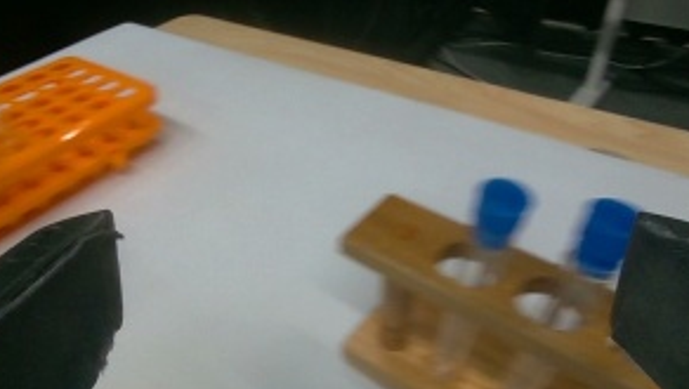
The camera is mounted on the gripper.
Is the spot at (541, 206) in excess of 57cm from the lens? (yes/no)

no

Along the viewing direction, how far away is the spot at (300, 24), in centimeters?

162.7cm

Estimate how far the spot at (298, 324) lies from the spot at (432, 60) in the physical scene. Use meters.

1.745m

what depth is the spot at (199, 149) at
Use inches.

15.6in

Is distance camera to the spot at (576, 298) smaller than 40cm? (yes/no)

yes

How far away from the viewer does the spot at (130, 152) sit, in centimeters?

39.7cm

